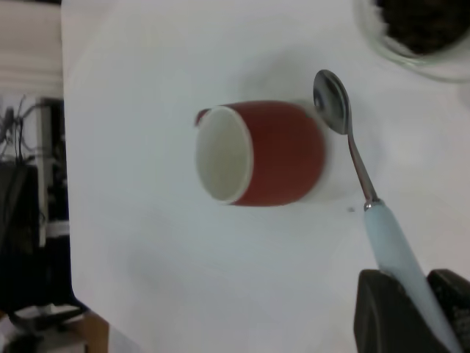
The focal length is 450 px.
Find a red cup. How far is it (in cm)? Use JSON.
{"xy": [271, 151], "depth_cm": 34.2}
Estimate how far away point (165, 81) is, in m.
0.589
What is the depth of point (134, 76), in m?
0.658
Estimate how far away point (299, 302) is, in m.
0.425
